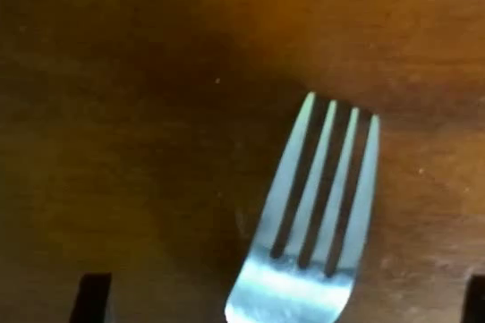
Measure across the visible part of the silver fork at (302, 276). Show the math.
Physical size ≈ 2.7 cm
Edge pixels: (247, 255), (349, 294)
Apparent size = √((349 − 247)² + (294 − 255)²) = 109 px
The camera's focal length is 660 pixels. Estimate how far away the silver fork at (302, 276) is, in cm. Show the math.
Distance from the camera = focal length × physical size ÷ apparent size = 660 × 2.7 ÷ 109 = 16.3 cm
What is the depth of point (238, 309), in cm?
16.2
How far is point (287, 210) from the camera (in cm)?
15.8
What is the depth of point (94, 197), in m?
0.169
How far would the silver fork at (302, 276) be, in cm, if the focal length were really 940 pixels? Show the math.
Distance from the camera = focal length × physical size ÷ apparent size = 940 × 2.7 ÷ 109 = 23.3 cm
